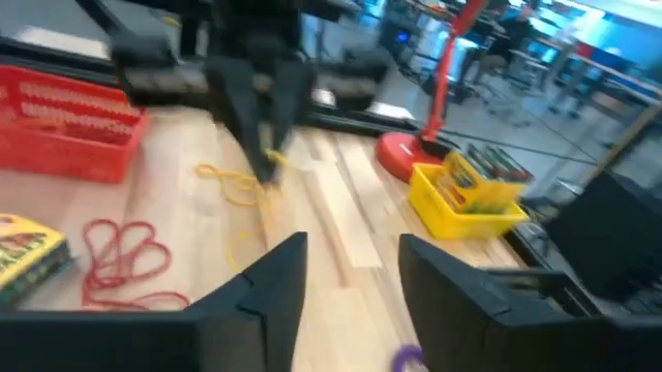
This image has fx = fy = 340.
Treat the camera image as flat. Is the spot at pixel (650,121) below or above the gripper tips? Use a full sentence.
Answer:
In the camera image, the spot at pixel (650,121) is above the gripper tips.
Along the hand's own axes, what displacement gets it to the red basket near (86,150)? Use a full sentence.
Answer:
Measured from the fingertips in gripper coordinates, the red basket near (86,150) lies 24.0 cm left, 2.2 cm down and 21.1 cm forward.
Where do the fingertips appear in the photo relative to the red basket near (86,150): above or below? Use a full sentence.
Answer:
In the photo, the fingertips are below the red basket near (86,150).
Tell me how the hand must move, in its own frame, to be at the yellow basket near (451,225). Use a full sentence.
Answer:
Using the gripper's own axes, the move from the fingertips to the yellow basket near (451,225) is 15.3 cm right, 14.9 cm down and 30.5 cm forward.
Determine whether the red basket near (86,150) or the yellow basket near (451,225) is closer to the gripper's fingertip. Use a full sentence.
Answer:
Between the red basket near (86,150) and the yellow basket near (451,225), the end effector is closest to the red basket.
